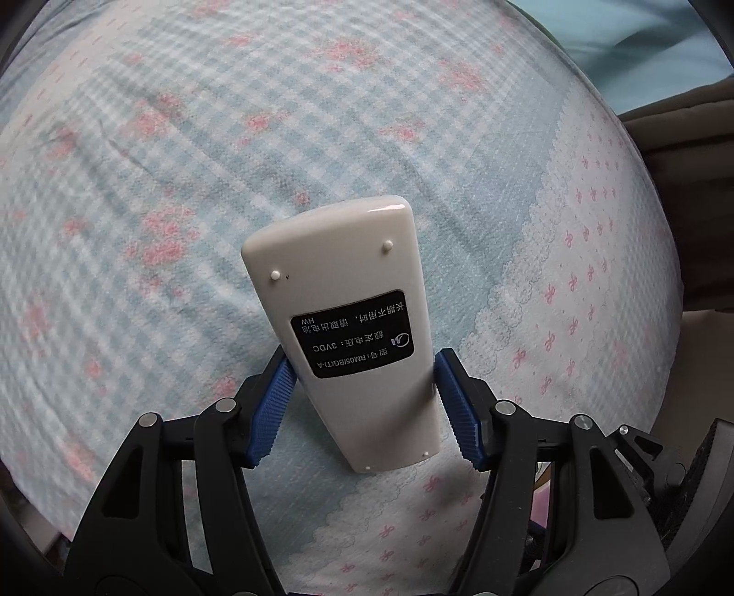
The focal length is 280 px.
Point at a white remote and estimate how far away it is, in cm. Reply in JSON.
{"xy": [335, 274], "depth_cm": 8.8}
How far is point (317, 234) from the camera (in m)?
0.082
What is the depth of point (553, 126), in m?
0.240
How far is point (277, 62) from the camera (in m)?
0.157
